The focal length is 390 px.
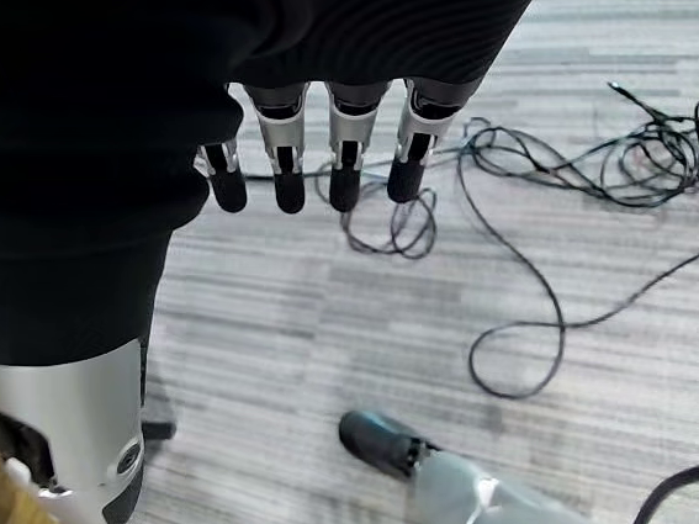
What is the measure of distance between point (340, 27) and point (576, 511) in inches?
24.15

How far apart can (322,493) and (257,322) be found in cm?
27.9

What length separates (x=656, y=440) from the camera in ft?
1.682

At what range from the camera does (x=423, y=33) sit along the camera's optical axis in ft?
0.271

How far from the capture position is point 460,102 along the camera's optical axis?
0.408ft

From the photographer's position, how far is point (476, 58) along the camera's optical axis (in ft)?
0.310

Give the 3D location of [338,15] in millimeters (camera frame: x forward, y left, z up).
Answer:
(75, 2, 46)

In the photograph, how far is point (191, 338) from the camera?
26.13 inches

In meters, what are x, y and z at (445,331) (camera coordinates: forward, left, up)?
(0.610, -0.148, -0.107)

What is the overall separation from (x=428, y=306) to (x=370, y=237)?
0.161 m

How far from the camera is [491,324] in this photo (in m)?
0.604

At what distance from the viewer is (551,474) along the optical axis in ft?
1.685

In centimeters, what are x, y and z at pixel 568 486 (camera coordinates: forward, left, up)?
(50.5, -27.6, -28.4)

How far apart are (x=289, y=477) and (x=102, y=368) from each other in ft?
1.886

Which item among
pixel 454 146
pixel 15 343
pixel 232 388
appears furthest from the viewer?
pixel 454 146

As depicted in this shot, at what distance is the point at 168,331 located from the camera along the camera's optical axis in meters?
0.676

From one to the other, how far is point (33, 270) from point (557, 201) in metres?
0.735

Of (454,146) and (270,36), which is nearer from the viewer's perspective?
(270,36)

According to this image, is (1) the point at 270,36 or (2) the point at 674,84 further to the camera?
(2) the point at 674,84

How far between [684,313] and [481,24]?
2.187 feet

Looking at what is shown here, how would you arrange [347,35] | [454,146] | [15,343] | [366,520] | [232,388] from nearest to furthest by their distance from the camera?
[15,343] → [347,35] → [366,520] → [232,388] → [454,146]

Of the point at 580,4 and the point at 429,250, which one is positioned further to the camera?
the point at 580,4

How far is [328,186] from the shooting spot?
2.460 ft
